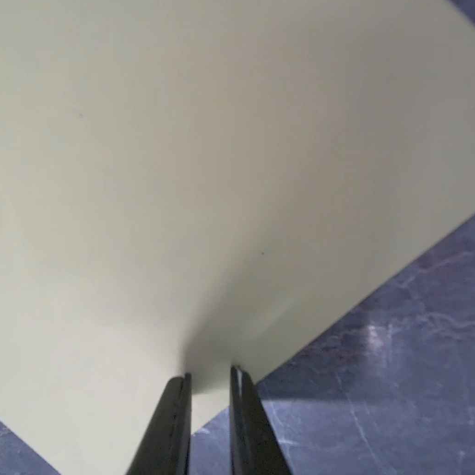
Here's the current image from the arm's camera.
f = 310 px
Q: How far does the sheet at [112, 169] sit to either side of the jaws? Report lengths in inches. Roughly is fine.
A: 1 left
